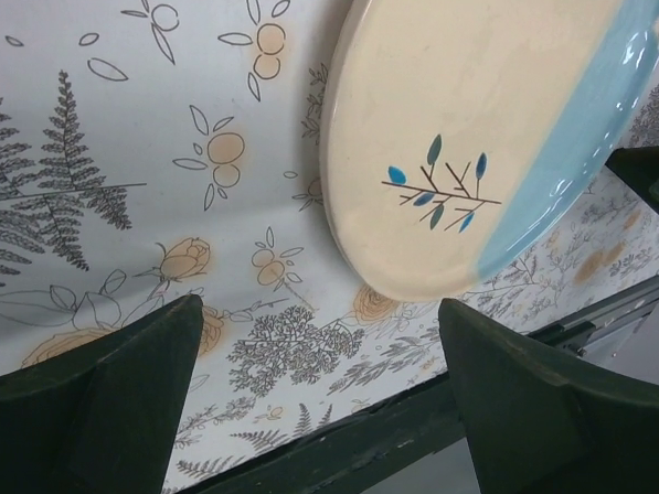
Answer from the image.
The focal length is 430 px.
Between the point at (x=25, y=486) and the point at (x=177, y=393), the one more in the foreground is the point at (x=25, y=486).
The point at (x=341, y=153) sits 16.2 cm from the camera.
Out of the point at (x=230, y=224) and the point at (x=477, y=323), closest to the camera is the point at (x=477, y=323).
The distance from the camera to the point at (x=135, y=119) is 12.4 cm.
